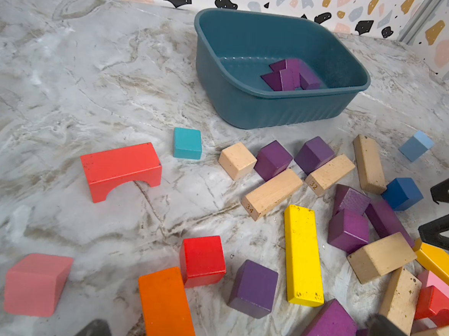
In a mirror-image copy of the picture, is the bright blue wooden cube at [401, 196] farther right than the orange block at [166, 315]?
No.
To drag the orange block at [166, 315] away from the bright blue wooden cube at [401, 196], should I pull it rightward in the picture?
No.
